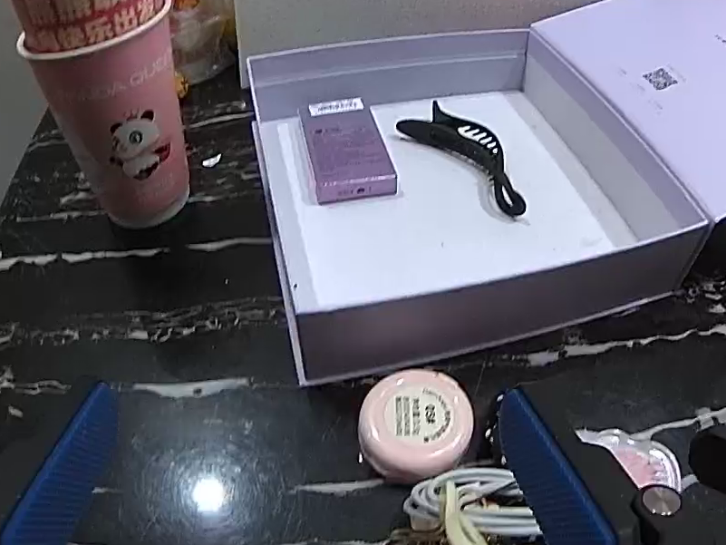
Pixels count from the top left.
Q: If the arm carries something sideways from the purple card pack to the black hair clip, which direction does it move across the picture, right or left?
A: right
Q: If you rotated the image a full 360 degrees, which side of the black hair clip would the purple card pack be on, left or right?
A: left
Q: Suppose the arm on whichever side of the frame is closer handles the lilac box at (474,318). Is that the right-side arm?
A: yes
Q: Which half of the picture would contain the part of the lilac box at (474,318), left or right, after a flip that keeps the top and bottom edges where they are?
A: left
